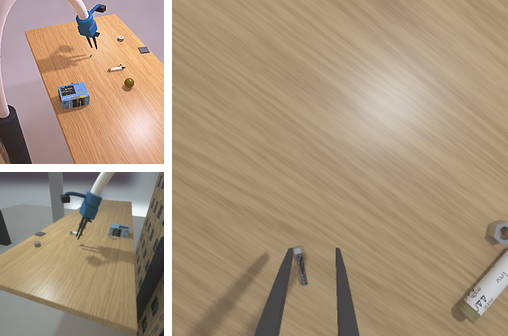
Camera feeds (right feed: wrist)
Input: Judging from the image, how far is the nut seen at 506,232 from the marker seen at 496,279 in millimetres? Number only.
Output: 37
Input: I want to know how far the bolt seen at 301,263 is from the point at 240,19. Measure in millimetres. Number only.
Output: 181
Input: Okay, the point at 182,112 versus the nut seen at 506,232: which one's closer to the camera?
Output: point at 182,112
